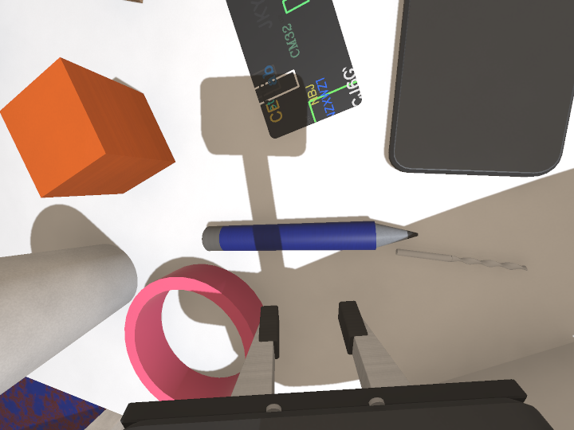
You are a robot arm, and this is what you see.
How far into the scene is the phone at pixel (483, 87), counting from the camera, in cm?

approx. 11.3 centimetres

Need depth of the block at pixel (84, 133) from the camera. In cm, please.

approx. 11.8 centimetres

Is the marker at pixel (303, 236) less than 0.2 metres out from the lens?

yep

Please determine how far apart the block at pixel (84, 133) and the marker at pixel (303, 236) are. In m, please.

approx. 0.117 metres

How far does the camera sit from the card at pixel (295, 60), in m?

approx. 0.138 metres

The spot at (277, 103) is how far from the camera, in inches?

approx. 5.6 inches

